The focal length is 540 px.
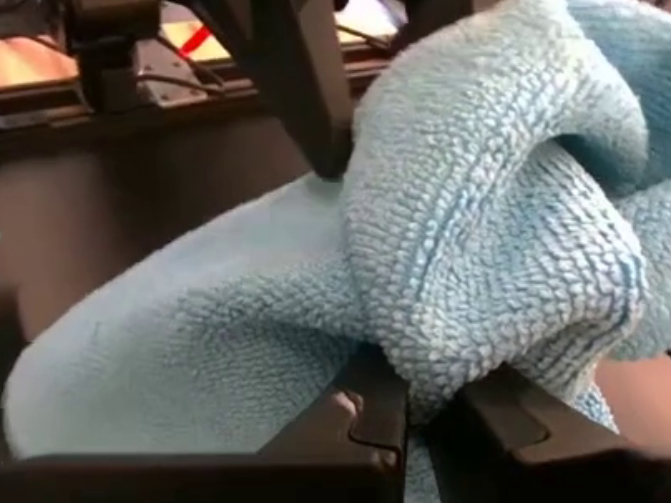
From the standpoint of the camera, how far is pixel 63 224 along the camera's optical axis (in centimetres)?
46.8

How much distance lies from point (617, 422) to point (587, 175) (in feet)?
1.33

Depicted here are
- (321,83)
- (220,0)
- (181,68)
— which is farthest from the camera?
(181,68)

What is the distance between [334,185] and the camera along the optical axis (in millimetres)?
126

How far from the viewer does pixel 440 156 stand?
84 millimetres

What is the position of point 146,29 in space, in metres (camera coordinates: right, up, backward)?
(-0.163, 0.194, -0.482)

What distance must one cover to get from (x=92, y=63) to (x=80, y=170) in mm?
96

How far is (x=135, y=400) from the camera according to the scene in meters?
0.12

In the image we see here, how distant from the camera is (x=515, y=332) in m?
0.08

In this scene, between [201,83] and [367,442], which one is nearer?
[367,442]

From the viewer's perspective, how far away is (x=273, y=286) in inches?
3.89

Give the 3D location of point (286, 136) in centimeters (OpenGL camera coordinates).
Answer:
(-5.1, 12.3, -58.7)

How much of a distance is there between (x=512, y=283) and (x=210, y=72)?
1.894ft

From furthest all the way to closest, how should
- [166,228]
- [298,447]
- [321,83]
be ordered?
1. [166,228]
2. [321,83]
3. [298,447]

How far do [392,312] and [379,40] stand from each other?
66.9 centimetres

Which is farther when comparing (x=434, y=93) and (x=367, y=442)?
(x=434, y=93)

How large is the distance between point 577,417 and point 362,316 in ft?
0.12

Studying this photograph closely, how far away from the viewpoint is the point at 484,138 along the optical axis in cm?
8.2

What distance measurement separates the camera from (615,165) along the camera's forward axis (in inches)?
3.69

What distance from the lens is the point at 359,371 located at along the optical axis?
0.257ft

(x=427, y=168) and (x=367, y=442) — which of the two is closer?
(x=367, y=442)

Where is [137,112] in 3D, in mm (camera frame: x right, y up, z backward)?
(-194, 137, -546)

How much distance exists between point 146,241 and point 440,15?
0.37 meters
